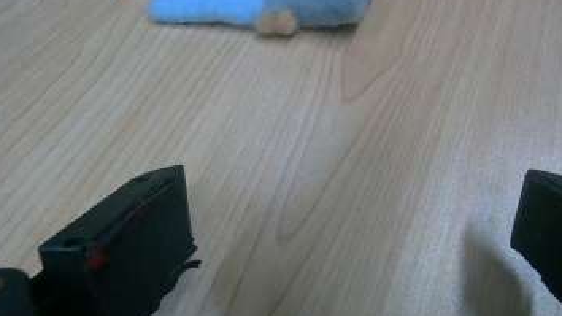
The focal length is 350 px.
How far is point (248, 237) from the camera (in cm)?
10.9
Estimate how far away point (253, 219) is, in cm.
11.1
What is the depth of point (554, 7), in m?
0.150
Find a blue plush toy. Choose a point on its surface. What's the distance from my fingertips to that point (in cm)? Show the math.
Where the fingertips would meet: at (350, 189), depth ≈ 11.2 cm
Blue plush toy: at (278, 7), depth ≈ 14.4 cm
Forward = object depth - fingertip depth = 14.4 - 11.2 = 3.2 cm
Right of the fingertips ≈ -2.7 cm
Down from the fingertips ≈ -7.5 cm
Distance = sqrt(forward^2 + right^2 + down^2) = sqrt(3.2^2 + (-2.7)^2 + (-7.5)^2) = 8.6 cm
